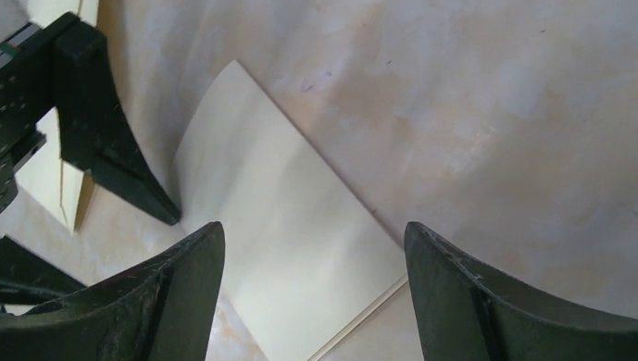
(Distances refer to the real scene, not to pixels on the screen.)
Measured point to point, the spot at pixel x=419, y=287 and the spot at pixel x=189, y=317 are 7.0cm apart.
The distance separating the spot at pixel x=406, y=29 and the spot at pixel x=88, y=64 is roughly 13.8cm.
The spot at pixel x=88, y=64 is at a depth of 17.5cm.
